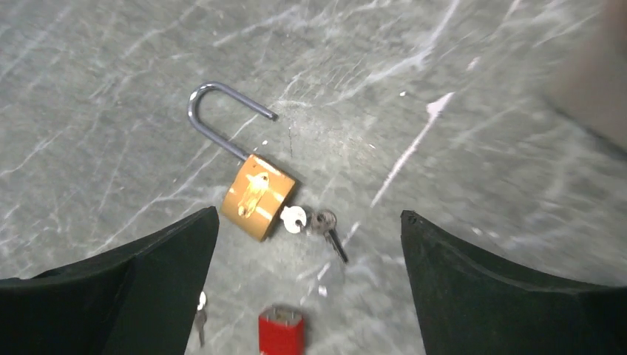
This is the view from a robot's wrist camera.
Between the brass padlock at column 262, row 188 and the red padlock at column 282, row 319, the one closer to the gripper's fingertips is the brass padlock.
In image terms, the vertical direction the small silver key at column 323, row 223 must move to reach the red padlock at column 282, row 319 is down.
